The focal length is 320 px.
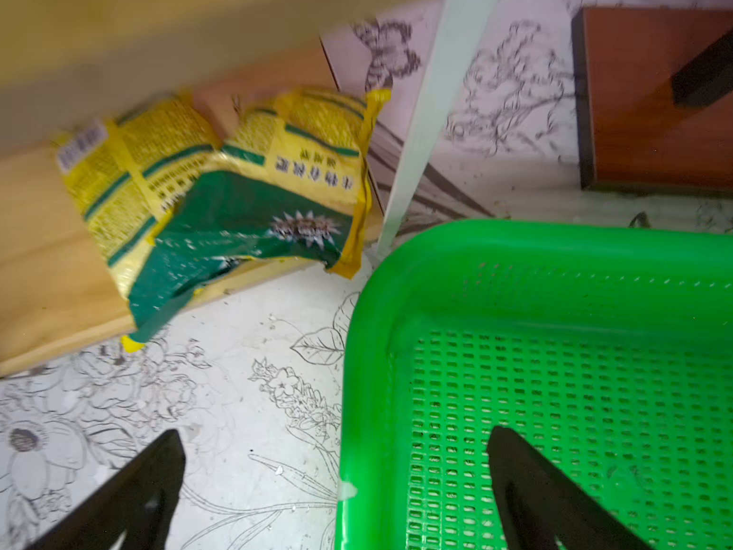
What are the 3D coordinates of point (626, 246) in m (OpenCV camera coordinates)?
(0.125, -0.013, 0.167)

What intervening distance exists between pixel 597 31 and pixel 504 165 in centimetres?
12.9

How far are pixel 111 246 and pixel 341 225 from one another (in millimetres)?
150

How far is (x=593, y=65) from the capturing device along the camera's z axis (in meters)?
0.27

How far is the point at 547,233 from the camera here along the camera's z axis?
0.17m

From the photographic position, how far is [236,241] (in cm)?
15.4

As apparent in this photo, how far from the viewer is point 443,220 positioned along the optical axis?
26.3 centimetres

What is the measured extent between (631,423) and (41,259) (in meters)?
0.43

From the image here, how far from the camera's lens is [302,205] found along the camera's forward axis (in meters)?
0.17

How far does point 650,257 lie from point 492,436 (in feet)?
0.43

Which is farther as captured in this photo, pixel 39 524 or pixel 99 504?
pixel 39 524

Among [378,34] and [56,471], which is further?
[378,34]

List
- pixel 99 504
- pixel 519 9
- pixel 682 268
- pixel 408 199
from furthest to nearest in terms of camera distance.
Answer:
pixel 519 9
pixel 682 268
pixel 408 199
pixel 99 504

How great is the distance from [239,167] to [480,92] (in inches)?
8.74

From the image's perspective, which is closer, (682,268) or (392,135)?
(682,268)

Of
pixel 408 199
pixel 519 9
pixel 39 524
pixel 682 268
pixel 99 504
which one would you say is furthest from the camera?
pixel 519 9

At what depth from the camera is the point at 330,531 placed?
0.22m

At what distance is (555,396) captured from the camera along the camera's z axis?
9.50 inches

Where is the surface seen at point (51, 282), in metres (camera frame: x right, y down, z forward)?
(-0.222, 0.005, 0.205)

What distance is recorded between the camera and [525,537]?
3.42 inches

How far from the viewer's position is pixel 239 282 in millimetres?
213

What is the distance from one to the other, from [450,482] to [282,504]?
119mm

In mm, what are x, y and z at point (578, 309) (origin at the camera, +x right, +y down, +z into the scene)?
(138, 21, 225)
